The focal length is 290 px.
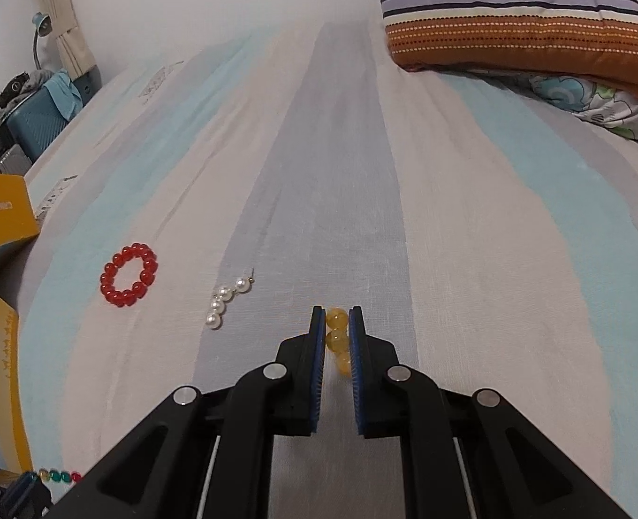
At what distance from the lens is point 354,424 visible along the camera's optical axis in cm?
14.9

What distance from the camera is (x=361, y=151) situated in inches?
12.31

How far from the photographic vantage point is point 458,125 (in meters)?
0.337

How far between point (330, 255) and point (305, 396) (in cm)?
15.7

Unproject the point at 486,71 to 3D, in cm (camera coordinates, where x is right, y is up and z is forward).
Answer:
(35.4, 40.3, 44.5)

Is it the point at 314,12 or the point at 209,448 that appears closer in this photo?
the point at 209,448

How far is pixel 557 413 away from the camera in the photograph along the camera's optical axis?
0.120 metres

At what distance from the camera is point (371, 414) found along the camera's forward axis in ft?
0.224

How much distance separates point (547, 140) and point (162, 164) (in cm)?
58.3

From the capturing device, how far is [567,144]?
0.291m

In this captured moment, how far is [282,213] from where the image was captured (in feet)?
0.861

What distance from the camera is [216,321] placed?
0.647 feet

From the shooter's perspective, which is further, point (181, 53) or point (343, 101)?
point (181, 53)

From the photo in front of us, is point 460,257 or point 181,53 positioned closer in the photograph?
point 460,257

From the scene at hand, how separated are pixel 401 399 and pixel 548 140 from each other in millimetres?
442

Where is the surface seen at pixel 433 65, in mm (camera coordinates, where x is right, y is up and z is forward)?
(239, 416, 484)

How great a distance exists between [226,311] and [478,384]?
0.595ft

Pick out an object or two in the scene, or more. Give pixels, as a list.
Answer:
- striped pillow [519,10]
- red bead bracelet [129,280]
- yellow bead bracelet [337,339]
